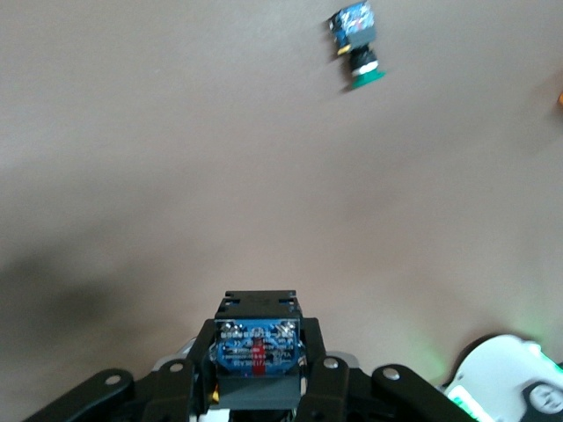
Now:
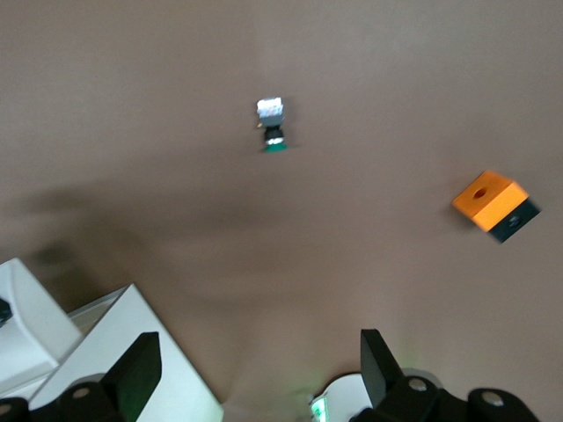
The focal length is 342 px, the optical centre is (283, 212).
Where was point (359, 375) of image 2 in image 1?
[490, 339]
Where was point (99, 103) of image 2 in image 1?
[86, 77]
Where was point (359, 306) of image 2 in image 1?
[477, 258]
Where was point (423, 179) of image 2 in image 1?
[527, 79]
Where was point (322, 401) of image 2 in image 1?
[460, 387]
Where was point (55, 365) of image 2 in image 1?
out of view
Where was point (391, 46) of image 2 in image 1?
out of view
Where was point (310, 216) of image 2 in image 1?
[413, 164]
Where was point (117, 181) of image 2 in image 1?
[143, 196]
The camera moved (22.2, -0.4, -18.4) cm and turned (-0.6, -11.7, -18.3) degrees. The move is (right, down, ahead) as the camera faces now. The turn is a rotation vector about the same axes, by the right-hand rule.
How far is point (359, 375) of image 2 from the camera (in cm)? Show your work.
Match in image 1: (490, 339)
Lens distortion: small
With the camera's turn undone = (490, 339) rotated by (0.6, 11.7, 18.3) degrees = (536, 432)
Disparity in x = 536 − 359 = 177 px
Pixels from centre = 536 − 283 = 253 px
Depth = (focal length × move right − pixels from centre × move ahead) / disparity = (342 × 22.2 − 253 × (-18.4)) / 177 = (7592.4 − (-4655.2)) / 177 = 12247.6 / 177 = 69.2 cm
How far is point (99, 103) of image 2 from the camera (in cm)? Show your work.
Match in image 1: (86, 77)
Lens distortion: small
With the camera's turn undone = (86, 77) rotated by (0.6, 11.7, 18.3) degrees = (216, 43)
Disparity in x = 216 − 99 = 117 px
Pixels from centre = 216 − 283 = -67 px
Depth = (focal length × move right − pixels from centre × move ahead) / disparity = (342 × 22.2 − (-67) × (-18.4)) / 117 = (7592.4 − 1232.8) / 117 = 6359.6 / 117 = 54.4 cm
